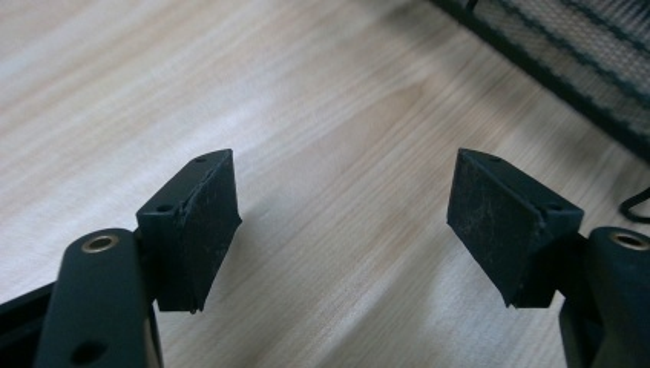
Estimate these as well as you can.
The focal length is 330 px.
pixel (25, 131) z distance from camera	11.9 cm
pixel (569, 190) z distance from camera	13.0 cm
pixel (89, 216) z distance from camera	10.7 cm
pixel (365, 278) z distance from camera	10.6 cm
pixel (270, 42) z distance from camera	15.0 cm
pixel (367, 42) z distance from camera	15.6 cm
